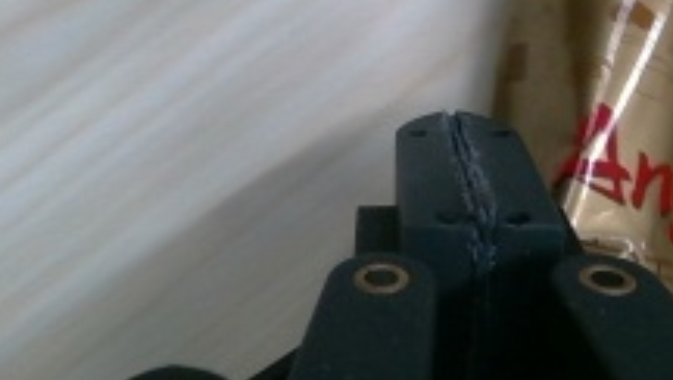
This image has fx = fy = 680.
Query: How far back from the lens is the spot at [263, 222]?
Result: 120 mm.
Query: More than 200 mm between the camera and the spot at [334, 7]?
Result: Nope.
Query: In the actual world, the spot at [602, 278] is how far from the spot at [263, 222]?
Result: 64 mm.
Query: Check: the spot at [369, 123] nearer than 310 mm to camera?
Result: Yep.
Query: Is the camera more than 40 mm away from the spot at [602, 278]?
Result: Yep.
